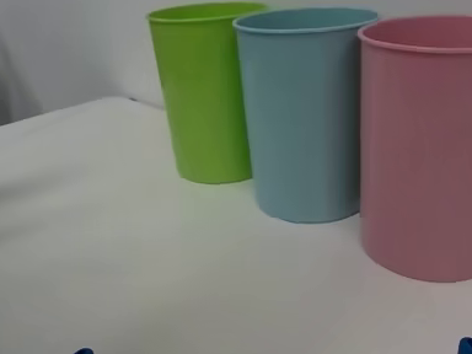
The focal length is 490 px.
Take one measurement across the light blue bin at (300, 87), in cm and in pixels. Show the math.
Actual size ~ 26.6 cm
Opposite edges: (305, 9), (305, 221)
Apparent size = 221 - 9 = 212 px
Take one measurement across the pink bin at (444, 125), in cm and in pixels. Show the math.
Actual size ~ 26.3 cm
Opposite edges: (456, 16), (456, 280)
Apparent size = 280 - 16 = 264 px
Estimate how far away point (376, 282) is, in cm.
48.1
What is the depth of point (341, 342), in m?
0.414
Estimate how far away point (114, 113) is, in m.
1.011
